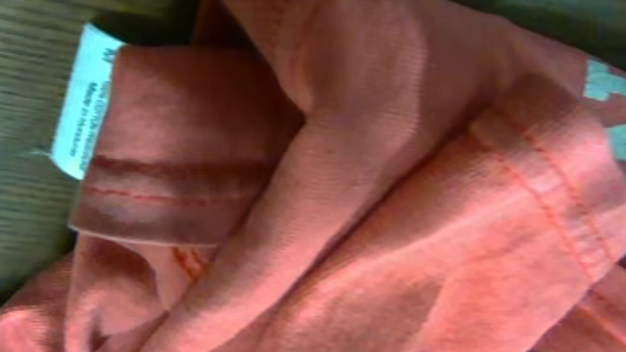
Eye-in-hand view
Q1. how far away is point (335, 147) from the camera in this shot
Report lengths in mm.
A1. 98 mm

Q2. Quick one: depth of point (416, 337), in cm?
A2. 12.5 cm

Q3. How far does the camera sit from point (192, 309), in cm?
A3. 11.1 cm

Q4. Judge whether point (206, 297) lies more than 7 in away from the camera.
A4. Nope

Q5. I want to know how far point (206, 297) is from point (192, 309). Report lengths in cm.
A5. 0.5 cm

